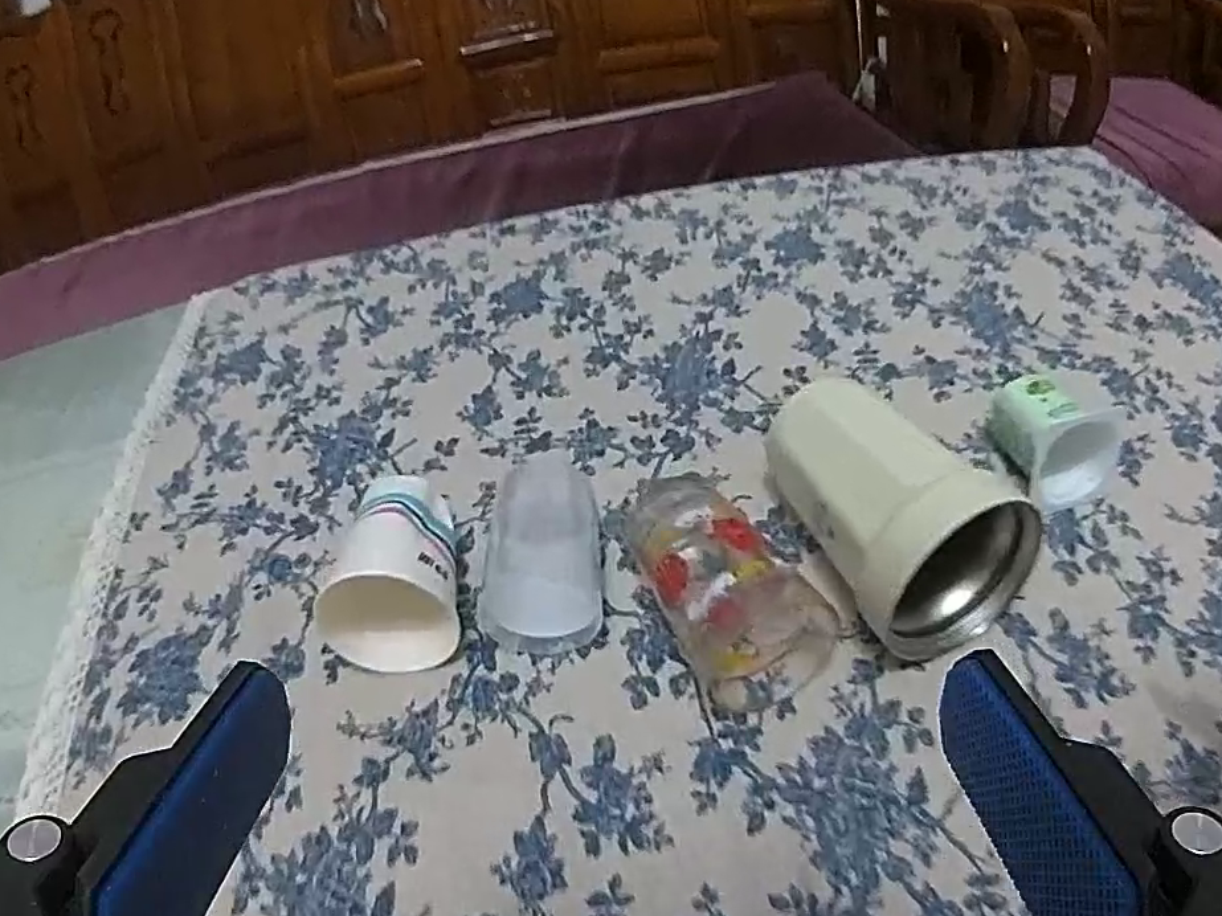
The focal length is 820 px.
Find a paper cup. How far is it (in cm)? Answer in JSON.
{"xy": [399, 589], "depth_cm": 35.6}
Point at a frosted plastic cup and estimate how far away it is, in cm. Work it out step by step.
Pixel: (543, 552)
Edge pixels: (483, 552), (603, 552)
Apparent size = 603 - 483 = 120 px
Physical size ≈ 6.2 cm
Distance from the camera = focal length · physical size / apparent size = 820 · 6.2 / 120 = 42.4 cm
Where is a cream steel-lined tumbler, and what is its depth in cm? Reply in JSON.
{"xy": [906, 534], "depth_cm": 31.7}
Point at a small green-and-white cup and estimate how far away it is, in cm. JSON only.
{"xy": [1055, 433], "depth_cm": 38.0}
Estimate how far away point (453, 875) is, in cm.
30.3
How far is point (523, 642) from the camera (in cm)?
39.3
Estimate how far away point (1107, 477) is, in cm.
42.1
